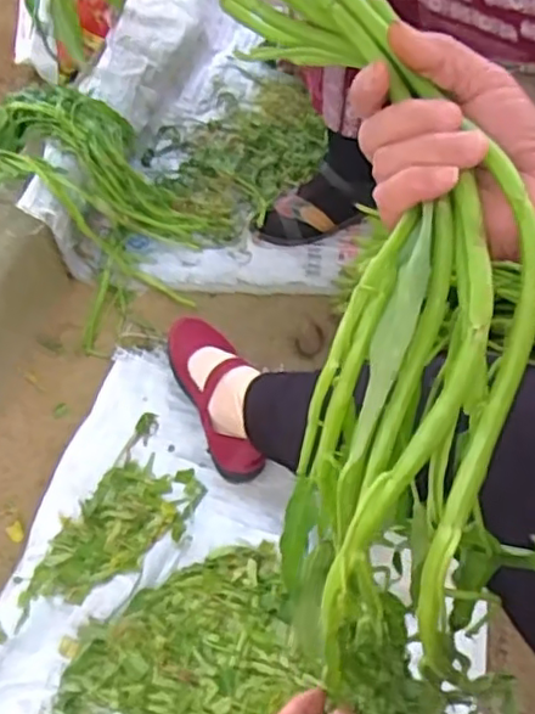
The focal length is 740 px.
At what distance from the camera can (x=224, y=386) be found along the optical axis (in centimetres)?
85.0

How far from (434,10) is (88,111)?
501 millimetres

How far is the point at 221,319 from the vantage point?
100.3cm

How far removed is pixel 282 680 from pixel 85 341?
1.639 ft

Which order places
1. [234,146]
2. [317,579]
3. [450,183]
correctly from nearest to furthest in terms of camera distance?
[450,183]
[317,579]
[234,146]

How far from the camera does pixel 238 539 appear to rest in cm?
82.3

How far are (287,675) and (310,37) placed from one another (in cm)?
58.7

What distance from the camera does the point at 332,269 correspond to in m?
1.06

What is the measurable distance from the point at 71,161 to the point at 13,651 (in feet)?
2.04

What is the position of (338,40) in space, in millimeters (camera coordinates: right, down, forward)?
(36, -160, 363)

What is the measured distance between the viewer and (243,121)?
126.8 cm

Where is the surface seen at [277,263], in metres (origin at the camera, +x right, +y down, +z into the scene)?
(0.015, -0.137, 1.074)

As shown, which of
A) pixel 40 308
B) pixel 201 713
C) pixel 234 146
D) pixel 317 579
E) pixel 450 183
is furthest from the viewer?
pixel 234 146

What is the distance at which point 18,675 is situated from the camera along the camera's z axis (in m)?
0.74

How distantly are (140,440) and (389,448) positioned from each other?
1.947ft

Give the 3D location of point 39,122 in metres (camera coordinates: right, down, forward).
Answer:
(-0.326, -0.336, 1.054)

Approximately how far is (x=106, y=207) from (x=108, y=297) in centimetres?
12.7

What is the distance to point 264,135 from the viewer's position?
122.9 centimetres

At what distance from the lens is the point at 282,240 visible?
1091 mm

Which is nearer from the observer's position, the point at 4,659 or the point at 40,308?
the point at 4,659

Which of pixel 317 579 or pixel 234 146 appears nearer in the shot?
pixel 317 579

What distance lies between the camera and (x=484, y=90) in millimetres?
331

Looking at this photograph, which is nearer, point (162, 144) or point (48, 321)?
point (48, 321)
